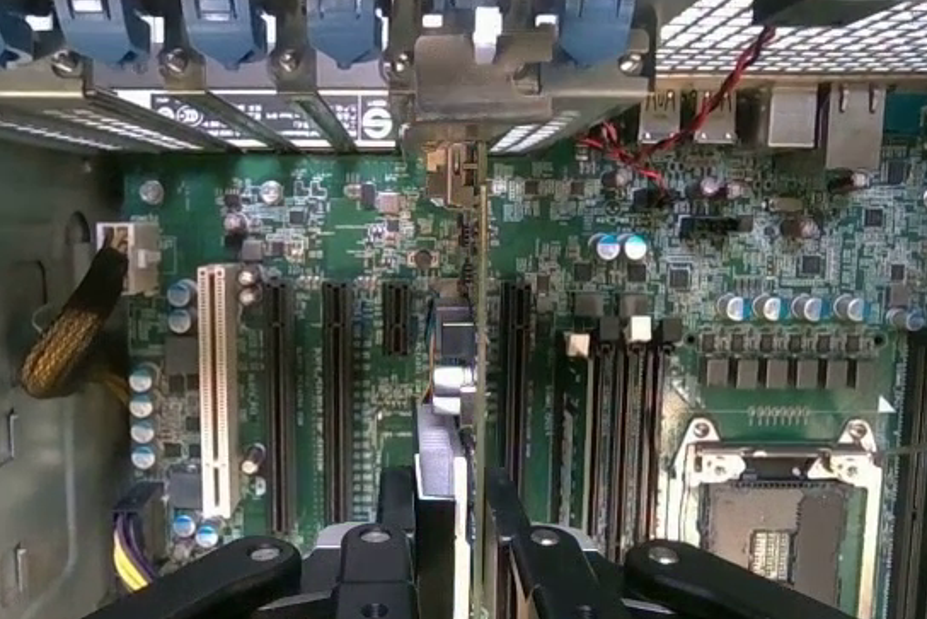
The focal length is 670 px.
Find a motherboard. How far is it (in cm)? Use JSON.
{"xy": [699, 331], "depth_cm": 23.4}
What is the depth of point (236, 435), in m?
0.233
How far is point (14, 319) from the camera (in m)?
0.184
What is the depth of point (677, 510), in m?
0.238
